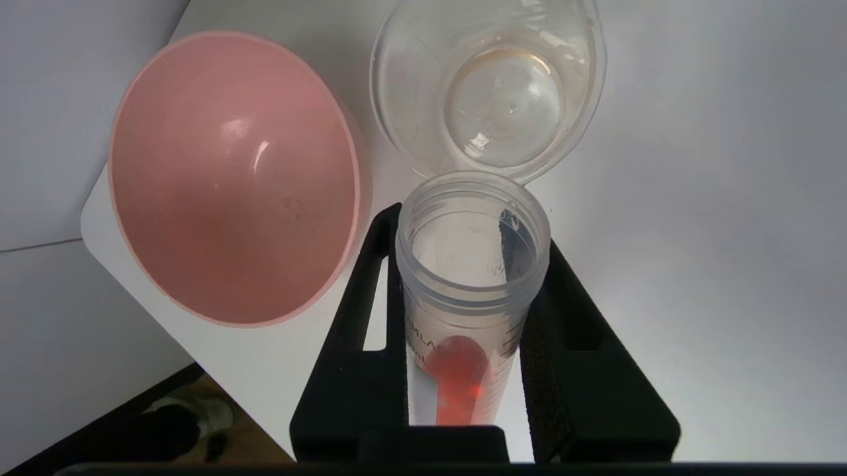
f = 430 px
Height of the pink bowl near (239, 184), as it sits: 0.07 m
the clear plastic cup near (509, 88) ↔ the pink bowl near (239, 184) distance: 0.18 m
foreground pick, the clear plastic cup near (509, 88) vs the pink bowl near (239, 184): The clear plastic cup
